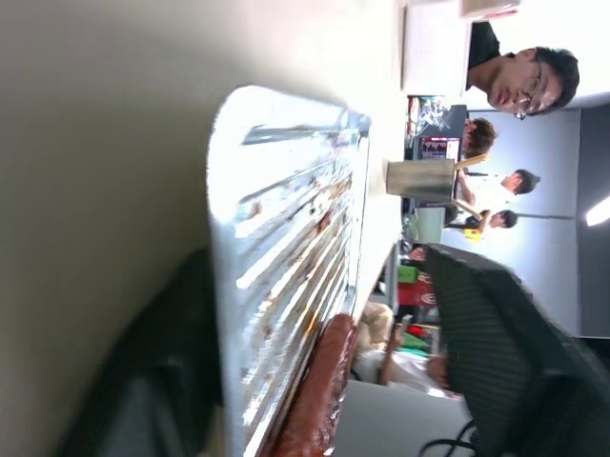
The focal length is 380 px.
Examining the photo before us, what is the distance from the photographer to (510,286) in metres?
0.071

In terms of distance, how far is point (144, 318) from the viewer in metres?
0.066

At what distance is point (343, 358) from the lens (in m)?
0.142

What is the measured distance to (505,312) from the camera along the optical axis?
65 millimetres

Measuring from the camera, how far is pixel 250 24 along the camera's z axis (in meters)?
0.096
